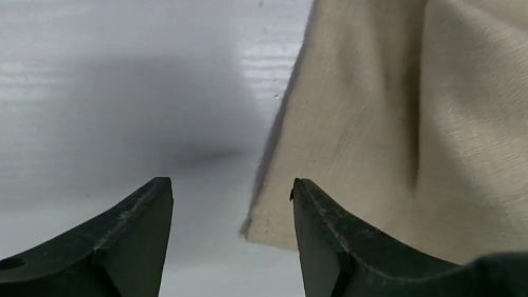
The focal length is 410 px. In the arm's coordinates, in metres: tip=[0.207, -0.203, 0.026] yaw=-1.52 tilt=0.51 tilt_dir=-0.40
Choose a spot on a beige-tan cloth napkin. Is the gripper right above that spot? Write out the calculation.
Beige-tan cloth napkin: at (432, 107)
Spot straight below the gripper: (221, 159)
Error right in the picture ≈ 0.069 m
Error up in the picture ≈ 0.028 m
Picture right, in the arm's axes = (cos(yaw), sin(yaw)) = (cos(-1.52), sin(-1.52)) = (0.051, -0.999)
Picture up, in the arm's axes = (-sin(yaw), cos(yaw)) = (0.999, 0.051)
Move = error right × picture right + error up × picture up = 0.069 × (0.051, -0.999) + 0.028 × (0.999, 0.051) = (0.031, -0.068) m
Goal = tip + move = (0.207, -0.203) + (0.031, -0.068) = (0.238, -0.271) m
Distance to move = √(0.031² + (-0.068)²) = 0.075 m
Lined up (within 0.02 m)? 0.075 ≥ 0.02, so no
